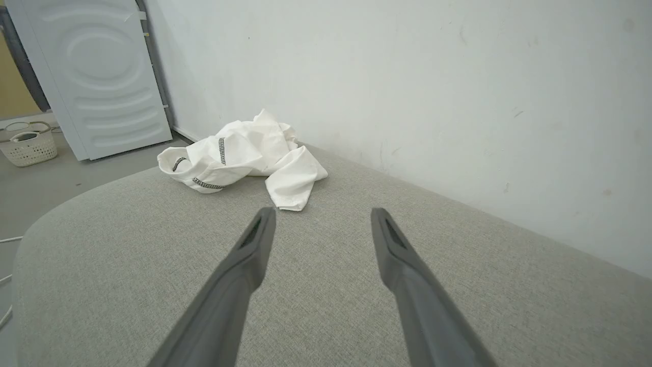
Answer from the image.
Seen from the camera, pixel (442,62) lies at a depth of 429 mm.
Pixel (224,117) lies at roughly 1067 mm from the camera.
Pixel (242,246) is at a depth of 88 mm.
